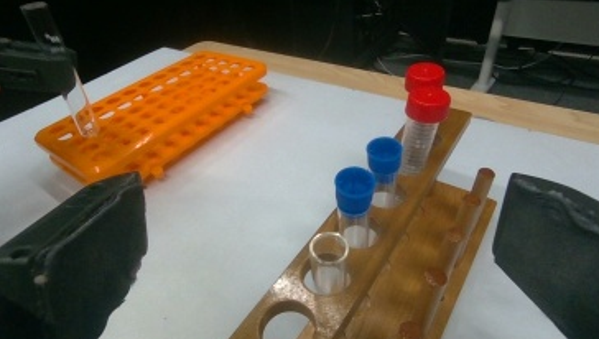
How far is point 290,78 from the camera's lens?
0.51 meters

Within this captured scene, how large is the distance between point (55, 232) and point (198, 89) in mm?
365

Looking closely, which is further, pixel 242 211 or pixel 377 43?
pixel 377 43

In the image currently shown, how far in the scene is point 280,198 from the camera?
1.056ft

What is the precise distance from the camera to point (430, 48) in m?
1.70

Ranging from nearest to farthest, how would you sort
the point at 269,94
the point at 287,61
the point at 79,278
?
the point at 79,278
the point at 269,94
the point at 287,61

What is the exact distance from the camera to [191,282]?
26.1cm

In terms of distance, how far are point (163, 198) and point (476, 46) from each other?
212.3cm

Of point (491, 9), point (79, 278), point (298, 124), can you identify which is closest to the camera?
point (79, 278)

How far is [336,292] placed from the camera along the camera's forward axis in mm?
152

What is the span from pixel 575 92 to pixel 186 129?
176.7 centimetres

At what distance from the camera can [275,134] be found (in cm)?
40.3

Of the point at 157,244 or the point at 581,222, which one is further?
the point at 157,244

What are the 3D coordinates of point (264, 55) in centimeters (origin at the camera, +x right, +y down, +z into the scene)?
(-6.4, -20.4, 63.3)

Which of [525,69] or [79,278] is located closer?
[79,278]

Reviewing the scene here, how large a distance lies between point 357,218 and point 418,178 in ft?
0.22

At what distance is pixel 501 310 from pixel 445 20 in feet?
5.14

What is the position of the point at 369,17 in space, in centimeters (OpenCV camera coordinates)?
(34.1, -74.9, 176.2)

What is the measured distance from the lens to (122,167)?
317 millimetres

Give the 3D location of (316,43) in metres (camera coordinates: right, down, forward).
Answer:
(0.076, -0.565, 1.602)

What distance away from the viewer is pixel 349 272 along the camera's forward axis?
16.2 centimetres

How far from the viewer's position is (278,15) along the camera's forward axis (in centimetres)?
155.9

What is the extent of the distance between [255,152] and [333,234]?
24.5 cm
